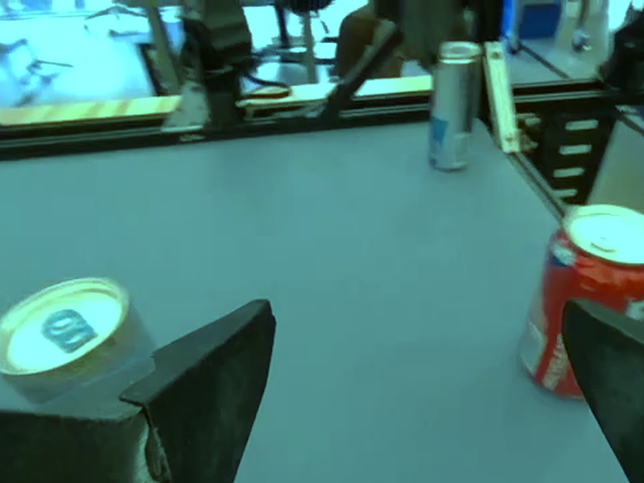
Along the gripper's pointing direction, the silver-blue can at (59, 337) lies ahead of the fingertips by 6.1 centimeters.
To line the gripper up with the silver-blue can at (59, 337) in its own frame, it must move 4.4 centimeters down.
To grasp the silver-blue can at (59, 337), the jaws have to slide left.
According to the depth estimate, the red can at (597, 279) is 23.5 centimeters from the camera.
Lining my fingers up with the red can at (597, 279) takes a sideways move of 10.8 centimeters right.
